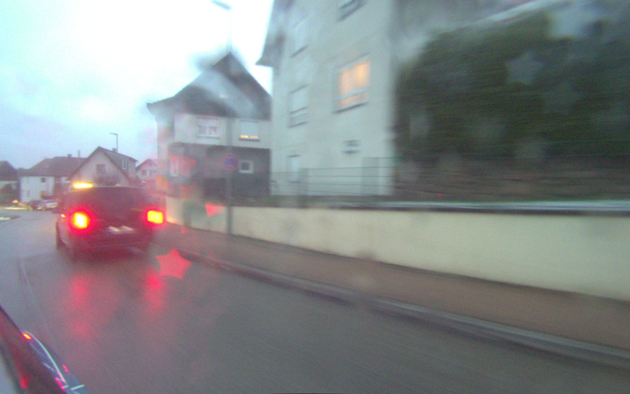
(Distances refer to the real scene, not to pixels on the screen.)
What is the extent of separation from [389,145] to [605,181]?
4569 mm

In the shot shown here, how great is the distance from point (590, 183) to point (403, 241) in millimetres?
3512

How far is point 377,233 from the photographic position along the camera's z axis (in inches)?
272

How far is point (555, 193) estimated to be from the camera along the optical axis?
20.9 feet

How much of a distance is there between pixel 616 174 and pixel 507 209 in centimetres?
234

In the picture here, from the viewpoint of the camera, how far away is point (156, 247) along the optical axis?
787cm

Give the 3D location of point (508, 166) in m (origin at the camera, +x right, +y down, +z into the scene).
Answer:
(4.24, -0.61, 7.00)

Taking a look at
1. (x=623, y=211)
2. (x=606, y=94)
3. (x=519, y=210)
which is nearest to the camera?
(x=623, y=211)

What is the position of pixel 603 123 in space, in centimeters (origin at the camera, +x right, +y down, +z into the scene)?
(504, -120, 562)

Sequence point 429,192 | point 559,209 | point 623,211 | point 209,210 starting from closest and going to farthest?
point 623,211 → point 559,209 → point 429,192 → point 209,210

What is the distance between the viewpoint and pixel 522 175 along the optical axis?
22.3ft

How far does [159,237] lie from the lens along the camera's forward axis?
7.80 m

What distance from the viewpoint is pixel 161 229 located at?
26.0 ft

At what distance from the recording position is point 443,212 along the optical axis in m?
5.88

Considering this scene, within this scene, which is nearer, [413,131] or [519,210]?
[519,210]

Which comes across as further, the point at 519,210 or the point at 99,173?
the point at 99,173

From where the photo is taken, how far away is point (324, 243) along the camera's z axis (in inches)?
321

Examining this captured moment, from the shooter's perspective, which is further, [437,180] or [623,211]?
[437,180]

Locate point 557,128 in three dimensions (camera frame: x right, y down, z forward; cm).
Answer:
(461, -122, 611)

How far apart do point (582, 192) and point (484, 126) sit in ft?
7.00

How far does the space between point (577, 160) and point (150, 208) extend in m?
9.13

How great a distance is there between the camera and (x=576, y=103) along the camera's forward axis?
19.1 feet

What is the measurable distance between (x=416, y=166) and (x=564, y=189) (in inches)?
127
